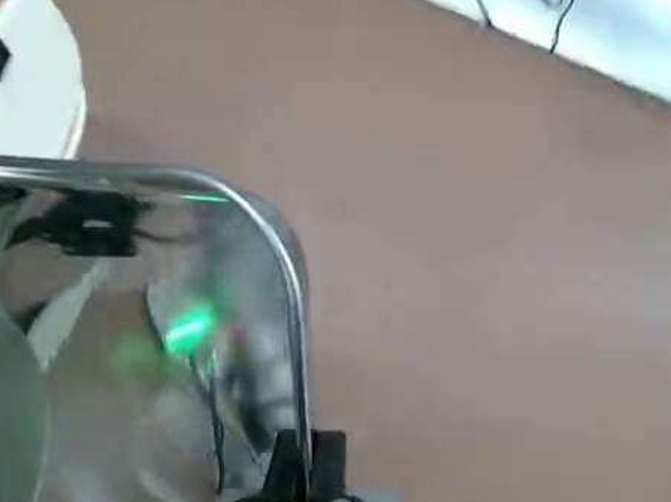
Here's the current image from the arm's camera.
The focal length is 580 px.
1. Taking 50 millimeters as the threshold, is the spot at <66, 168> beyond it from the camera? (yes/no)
yes
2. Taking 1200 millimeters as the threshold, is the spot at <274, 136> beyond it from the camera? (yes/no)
no
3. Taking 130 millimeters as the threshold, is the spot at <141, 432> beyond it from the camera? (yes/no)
yes
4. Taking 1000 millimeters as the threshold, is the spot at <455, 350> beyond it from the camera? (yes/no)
no
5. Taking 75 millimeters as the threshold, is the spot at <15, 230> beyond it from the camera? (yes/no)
yes
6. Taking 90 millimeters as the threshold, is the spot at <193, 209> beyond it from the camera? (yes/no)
yes
